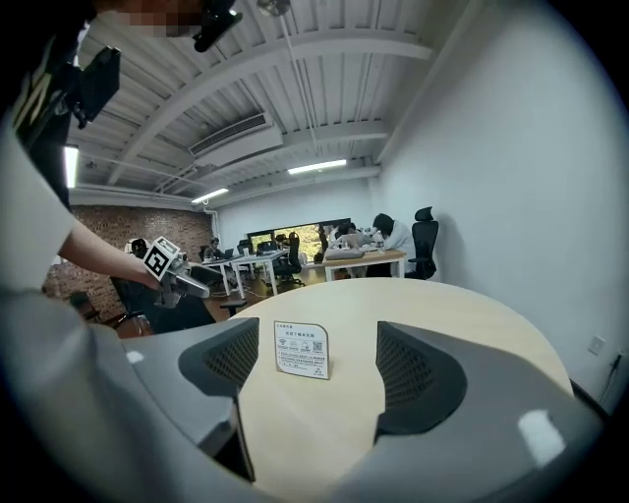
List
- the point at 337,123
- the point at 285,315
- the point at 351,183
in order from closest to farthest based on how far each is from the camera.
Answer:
the point at 285,315 → the point at 337,123 → the point at 351,183

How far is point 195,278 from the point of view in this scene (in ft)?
1.06

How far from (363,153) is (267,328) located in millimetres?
4089

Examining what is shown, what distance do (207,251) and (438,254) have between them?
4.33 m

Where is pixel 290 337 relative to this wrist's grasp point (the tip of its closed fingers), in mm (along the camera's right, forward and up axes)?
(-47, 170, -125)

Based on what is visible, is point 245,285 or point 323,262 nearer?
point 323,262

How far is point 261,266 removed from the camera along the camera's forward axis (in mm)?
4478

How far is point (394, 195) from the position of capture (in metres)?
2.68

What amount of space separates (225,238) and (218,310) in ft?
10.96

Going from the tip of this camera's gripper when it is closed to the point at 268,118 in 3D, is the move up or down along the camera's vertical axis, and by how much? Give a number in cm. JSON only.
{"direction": "up", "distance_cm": 181.8}

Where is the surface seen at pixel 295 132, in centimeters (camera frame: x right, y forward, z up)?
(-38.0, 221.3, 208.9)

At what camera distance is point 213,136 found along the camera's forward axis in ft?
5.12

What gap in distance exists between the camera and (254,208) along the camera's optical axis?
4.35 metres

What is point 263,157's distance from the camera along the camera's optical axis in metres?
2.47

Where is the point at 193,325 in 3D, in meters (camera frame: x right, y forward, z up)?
(-0.817, 0.753, -0.498)

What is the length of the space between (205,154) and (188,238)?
2907 millimetres

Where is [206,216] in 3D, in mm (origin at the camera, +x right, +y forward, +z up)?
(-3725, 4319, 1142)

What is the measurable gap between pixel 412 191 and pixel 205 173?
3812 millimetres

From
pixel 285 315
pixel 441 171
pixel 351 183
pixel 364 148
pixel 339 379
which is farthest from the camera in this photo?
pixel 351 183

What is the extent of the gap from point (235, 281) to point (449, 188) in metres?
4.22

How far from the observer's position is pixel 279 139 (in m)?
2.00

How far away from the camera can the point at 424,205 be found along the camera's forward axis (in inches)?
69.76

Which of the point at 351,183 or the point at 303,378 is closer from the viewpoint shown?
the point at 303,378

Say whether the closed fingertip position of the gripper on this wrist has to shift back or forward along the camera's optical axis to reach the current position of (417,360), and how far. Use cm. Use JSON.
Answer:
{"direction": "back", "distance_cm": 5.0}

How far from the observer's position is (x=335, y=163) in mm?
2589

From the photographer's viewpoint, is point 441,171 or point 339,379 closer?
point 339,379

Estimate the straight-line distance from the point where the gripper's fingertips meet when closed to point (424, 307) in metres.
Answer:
0.48
